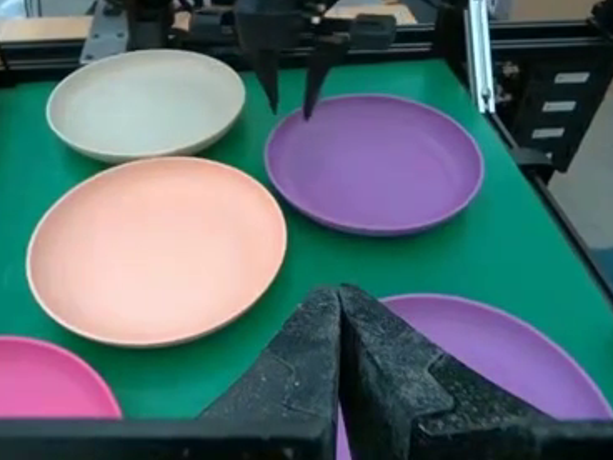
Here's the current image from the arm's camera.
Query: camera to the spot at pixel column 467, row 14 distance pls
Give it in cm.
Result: The distance from the camera to the spot at pixel column 467, row 14 is 60.4 cm.
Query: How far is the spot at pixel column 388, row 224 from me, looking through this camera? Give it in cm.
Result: From the lens, the spot at pixel column 388, row 224 is about 46.1 cm away.
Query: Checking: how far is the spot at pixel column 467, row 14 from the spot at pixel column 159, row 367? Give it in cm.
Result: The real-world distance between the spot at pixel column 467, row 14 and the spot at pixel column 159, row 367 is approximately 49.8 cm.
